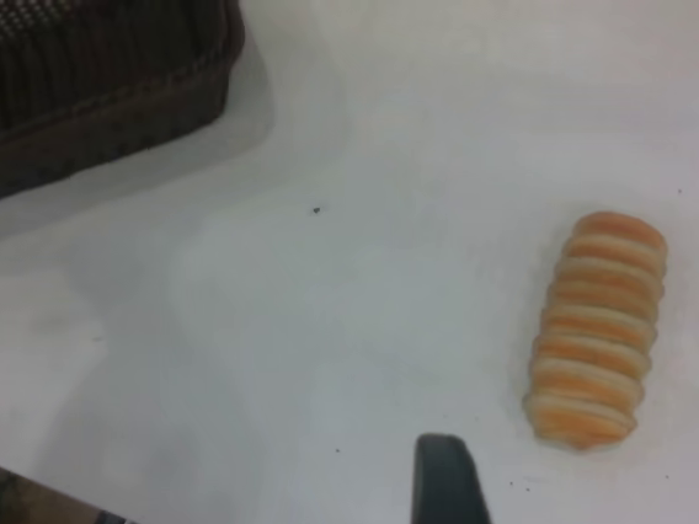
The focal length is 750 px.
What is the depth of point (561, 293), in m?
0.46
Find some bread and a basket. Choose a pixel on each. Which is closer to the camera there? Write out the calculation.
Bread: at (591, 349), depth ≈ 43.1 cm
Basket: at (36, 91), depth ≈ 59.4 cm
Compare the depths: 43.1 < 59.4
Answer: bread
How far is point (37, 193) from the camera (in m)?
0.59
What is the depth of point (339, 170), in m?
0.55
